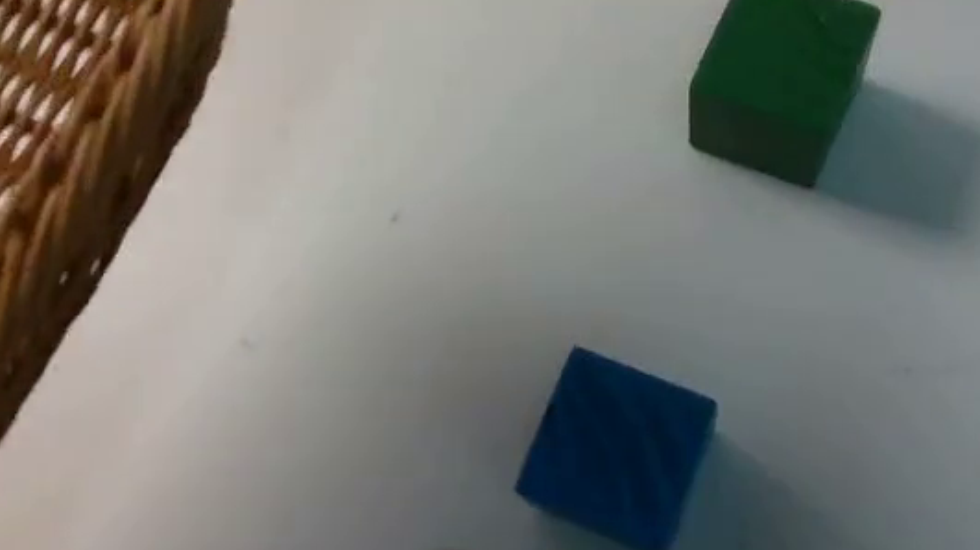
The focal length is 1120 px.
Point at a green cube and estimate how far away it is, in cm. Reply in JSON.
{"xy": [785, 74], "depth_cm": 38.9}
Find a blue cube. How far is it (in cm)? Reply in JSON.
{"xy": [619, 449], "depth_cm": 35.3}
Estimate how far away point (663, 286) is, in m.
0.42
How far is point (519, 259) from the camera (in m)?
0.43
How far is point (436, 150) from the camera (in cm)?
45.1
